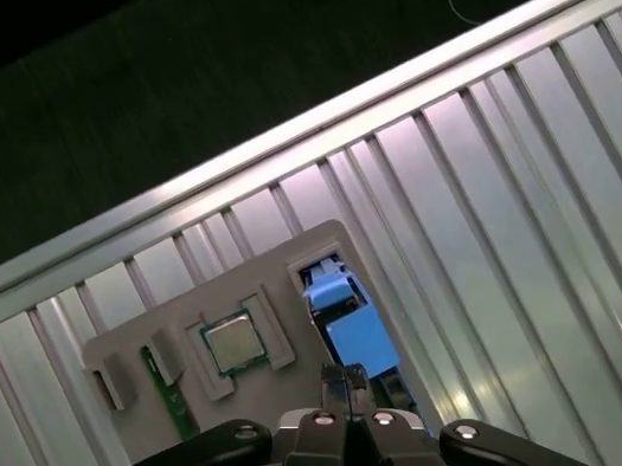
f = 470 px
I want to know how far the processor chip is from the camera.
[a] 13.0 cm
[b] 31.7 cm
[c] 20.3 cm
b

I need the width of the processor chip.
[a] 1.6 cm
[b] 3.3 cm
b

